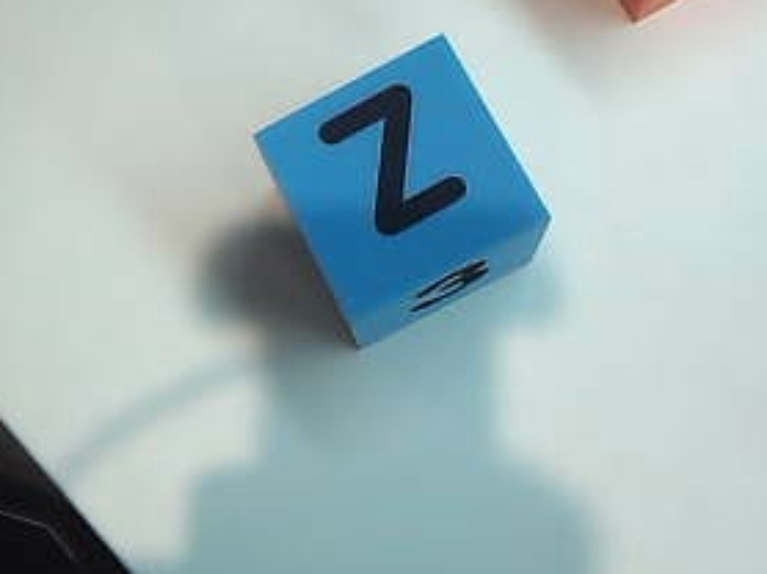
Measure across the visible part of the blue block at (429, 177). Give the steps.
Real size ≈ 4.9 cm
Edges: (307, 242), (502, 139)
Size in the image = √((502 - 307)² + (242 - 139)²) = 221 px
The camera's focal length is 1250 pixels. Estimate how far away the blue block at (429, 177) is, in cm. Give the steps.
Distance from the camera = focal length · real size / size in the image = 1250 · 4.9 / 221 = 27.7 cm
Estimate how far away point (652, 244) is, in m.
0.320
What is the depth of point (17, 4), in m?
0.356
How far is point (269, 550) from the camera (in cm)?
31.4
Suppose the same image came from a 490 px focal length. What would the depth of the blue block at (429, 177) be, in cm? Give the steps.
Distance from the camera = focal length · real size / size in the image = 490 · 4.9 / 221 = 10.9 cm
